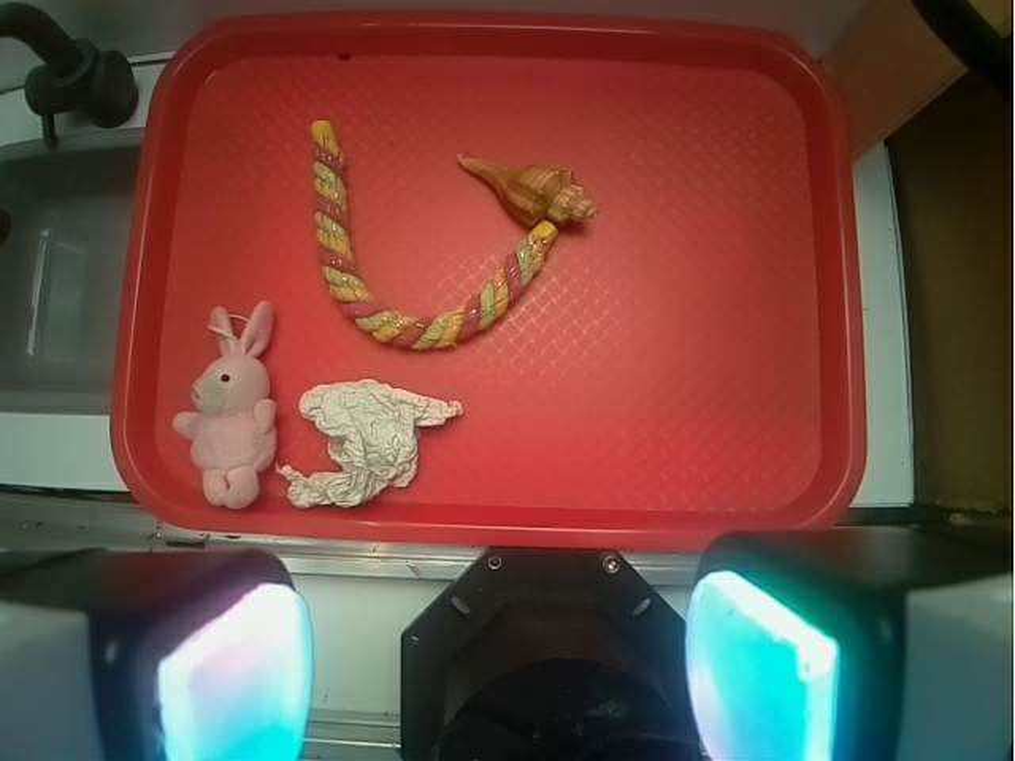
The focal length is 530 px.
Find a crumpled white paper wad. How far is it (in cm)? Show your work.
Location: (367, 439)
Edge pixels: (351, 506), (384, 384)
Size in pixels = √((384 − 351)² + (506 − 384)²) = 126 px
Physical size ≈ 6.3 cm
Distance from the camera = focal length × physical size ÷ size in pixels = 530 × 6.3 ÷ 126 = 26.5 cm
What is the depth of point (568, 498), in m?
0.284
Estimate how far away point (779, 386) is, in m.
0.286
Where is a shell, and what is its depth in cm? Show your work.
Location: (532, 189)
Edge pixels: (520, 222), (528, 165)
Size in pixels = √((528 − 520)² + (222 − 165)²) = 58 px
Physical size ≈ 2.9 cm
Distance from the camera = focal length × physical size ÷ size in pixels = 530 × 2.9 ÷ 58 = 26.5 cm
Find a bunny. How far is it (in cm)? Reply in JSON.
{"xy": [232, 409], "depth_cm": 26.2}
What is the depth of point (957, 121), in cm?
24.7
